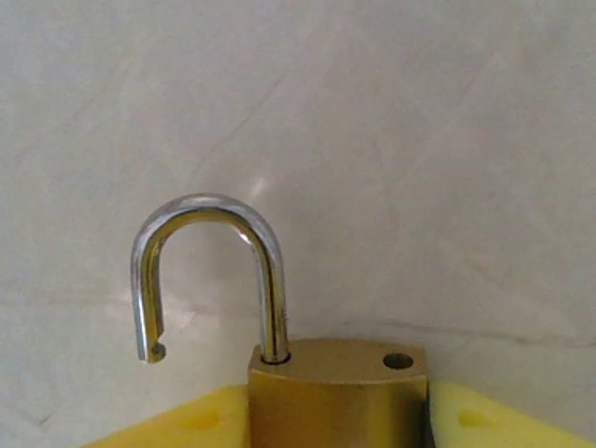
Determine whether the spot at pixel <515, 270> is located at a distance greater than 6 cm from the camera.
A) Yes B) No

A) Yes

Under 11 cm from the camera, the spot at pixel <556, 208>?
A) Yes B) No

A) Yes

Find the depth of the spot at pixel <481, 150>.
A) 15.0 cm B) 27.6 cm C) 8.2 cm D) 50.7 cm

C) 8.2 cm

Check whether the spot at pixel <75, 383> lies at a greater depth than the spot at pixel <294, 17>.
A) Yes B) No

A) Yes

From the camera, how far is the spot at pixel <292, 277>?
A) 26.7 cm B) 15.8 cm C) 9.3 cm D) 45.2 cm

C) 9.3 cm

